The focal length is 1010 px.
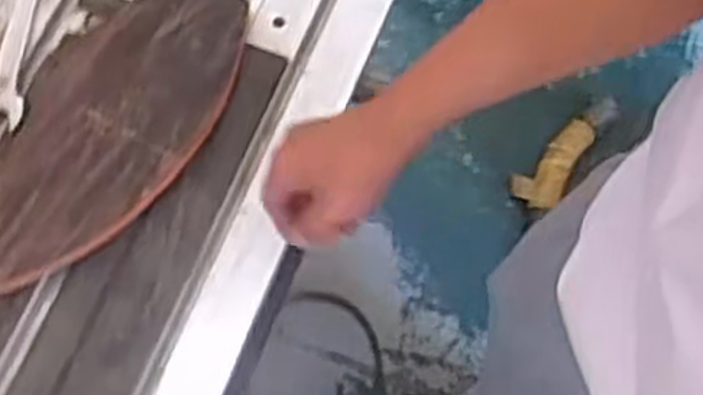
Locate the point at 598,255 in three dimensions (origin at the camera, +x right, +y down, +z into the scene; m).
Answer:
(0.146, 0.034, 0.598)

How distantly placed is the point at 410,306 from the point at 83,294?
0.821 metres

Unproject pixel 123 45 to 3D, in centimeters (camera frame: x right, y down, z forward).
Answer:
(-17.7, -11.8, 78.7)

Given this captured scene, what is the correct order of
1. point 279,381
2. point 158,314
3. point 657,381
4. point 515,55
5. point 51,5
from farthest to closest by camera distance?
point 279,381, point 51,5, point 158,314, point 515,55, point 657,381

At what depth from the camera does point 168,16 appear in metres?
0.802

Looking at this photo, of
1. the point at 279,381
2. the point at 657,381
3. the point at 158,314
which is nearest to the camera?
the point at 657,381

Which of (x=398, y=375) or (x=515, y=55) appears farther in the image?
(x=398, y=375)

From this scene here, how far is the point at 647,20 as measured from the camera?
0.518 meters

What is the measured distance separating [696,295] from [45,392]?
490 millimetres

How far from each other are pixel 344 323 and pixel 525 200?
335mm

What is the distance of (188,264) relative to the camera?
777mm

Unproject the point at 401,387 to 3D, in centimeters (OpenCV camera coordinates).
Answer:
(7.3, 27.3, 148.5)

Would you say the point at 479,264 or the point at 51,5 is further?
the point at 479,264

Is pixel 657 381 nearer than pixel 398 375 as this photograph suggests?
Yes

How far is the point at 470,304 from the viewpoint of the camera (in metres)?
1.514

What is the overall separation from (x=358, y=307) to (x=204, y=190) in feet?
2.494

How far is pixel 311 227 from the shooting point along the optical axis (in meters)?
0.666

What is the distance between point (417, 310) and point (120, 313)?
2.657 feet

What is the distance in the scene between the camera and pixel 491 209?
1565 millimetres

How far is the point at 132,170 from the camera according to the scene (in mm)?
779

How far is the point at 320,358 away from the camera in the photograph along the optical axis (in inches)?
58.97

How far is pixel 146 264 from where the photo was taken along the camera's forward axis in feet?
2.538

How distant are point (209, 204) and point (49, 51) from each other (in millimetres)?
189
